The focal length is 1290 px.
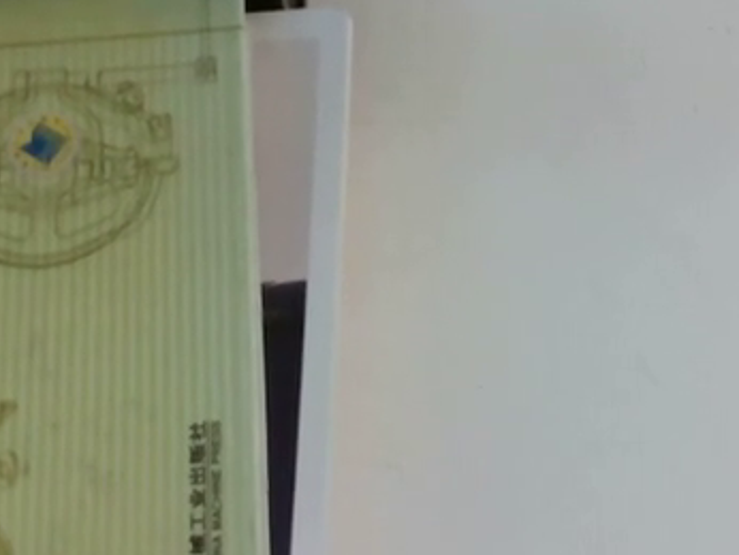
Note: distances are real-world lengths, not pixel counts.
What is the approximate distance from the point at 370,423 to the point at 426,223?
0.063m

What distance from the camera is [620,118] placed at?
15.33 inches

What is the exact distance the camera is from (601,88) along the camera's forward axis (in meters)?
0.393

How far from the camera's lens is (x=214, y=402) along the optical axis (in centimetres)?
29.5

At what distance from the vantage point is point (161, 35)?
0.333m

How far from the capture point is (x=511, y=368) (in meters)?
0.363

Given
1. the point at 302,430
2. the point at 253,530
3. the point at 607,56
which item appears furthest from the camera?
the point at 607,56

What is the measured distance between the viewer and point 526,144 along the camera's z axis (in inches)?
15.29

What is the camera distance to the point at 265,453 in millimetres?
307

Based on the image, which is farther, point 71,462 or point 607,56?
point 607,56

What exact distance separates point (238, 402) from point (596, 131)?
0.502 ft

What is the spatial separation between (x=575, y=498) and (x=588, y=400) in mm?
28

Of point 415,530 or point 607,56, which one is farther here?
point 607,56

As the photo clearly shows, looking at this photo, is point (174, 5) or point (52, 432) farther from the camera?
point (174, 5)

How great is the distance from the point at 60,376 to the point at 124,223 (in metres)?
0.041

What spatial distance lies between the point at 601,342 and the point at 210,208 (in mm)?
121

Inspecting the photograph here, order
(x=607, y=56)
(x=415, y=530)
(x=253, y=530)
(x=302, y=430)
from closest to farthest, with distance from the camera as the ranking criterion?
(x=253, y=530)
(x=302, y=430)
(x=415, y=530)
(x=607, y=56)

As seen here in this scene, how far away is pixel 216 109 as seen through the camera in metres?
0.323

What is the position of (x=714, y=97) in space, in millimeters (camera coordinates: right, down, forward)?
(102, -53, 389)

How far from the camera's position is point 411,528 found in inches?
13.73

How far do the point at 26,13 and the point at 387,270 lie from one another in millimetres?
120

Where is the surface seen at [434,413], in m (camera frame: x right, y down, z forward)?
(0.018, 0.038, 0.360)

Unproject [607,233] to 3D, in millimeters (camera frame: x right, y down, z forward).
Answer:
(69, -13, 376)
